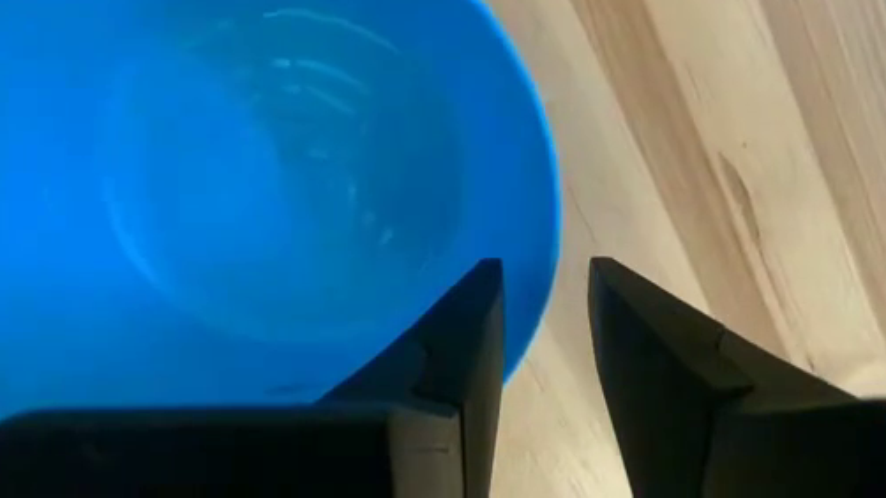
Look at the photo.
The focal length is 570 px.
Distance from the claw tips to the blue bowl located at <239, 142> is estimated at 8.5 cm.
